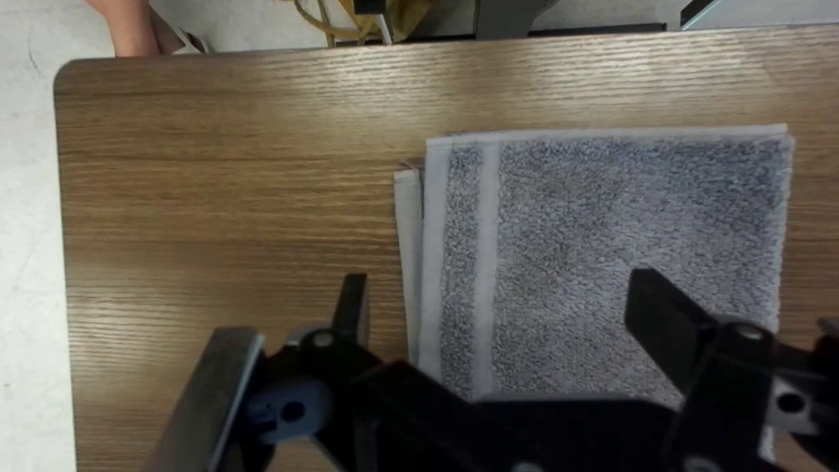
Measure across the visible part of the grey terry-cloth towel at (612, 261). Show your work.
Actual size ≈ 18.1 cm
Edge pixels: (422, 255), (780, 267)
Apparent size = √((780 - 422)² + (267 - 255)²) = 358 px
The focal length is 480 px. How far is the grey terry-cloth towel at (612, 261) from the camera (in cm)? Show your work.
Distance = focal length · actual size / apparent size = 480 · 18.1 / 358 = 24.3 cm
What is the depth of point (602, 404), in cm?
9.4
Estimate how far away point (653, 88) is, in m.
0.261
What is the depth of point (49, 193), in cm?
107.7
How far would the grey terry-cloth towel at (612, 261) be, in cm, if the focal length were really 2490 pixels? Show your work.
Distance = focal length · actual size / apparent size = 2490 · 18.1 / 358 = 125.9 cm
